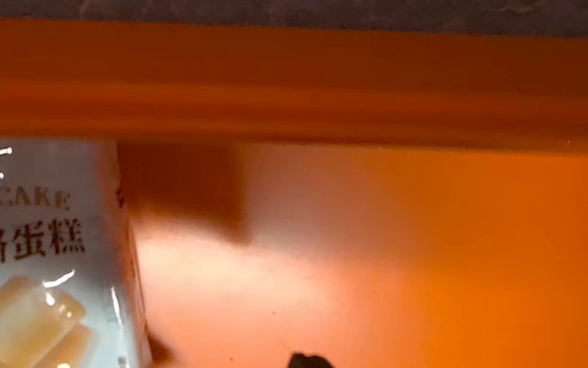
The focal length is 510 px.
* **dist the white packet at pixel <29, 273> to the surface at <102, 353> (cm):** 2.4
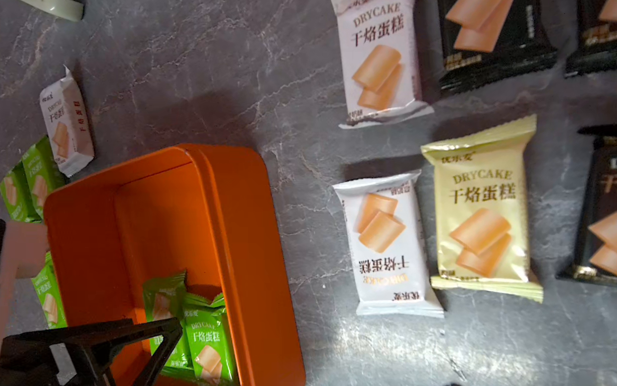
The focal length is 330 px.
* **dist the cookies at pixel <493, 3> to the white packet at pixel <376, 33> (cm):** 5.8
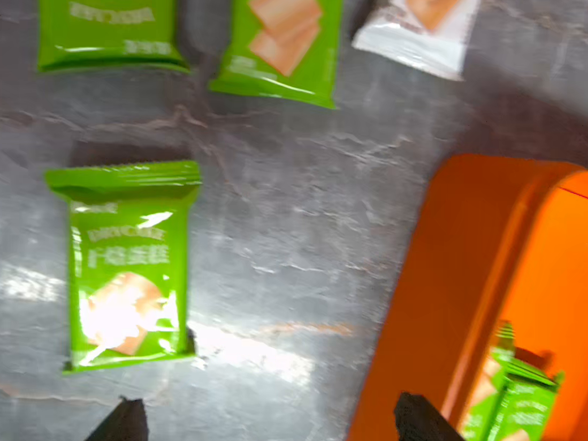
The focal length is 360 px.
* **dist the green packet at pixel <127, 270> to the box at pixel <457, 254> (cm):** 14.3
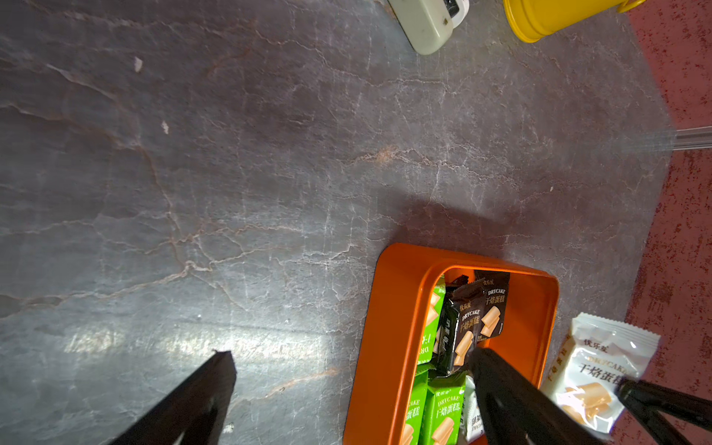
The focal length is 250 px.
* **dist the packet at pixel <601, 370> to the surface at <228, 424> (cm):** 26.6
